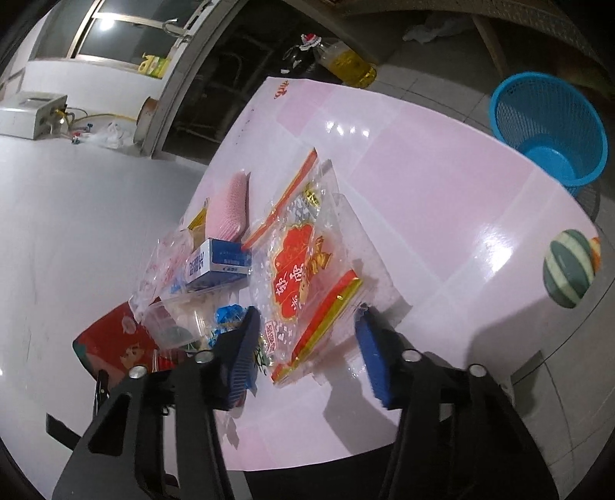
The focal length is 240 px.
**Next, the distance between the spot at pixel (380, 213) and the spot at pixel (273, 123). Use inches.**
Around 8.9 inches.

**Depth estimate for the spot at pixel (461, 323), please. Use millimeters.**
I'd say 76 millimeters.

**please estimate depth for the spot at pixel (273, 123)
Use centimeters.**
27.2 centimeters or so.

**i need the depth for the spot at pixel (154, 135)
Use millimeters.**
Estimated at 842 millimeters.

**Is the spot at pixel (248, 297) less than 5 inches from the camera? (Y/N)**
N

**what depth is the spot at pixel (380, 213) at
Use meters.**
Roughly 0.121 meters from the viewpoint.

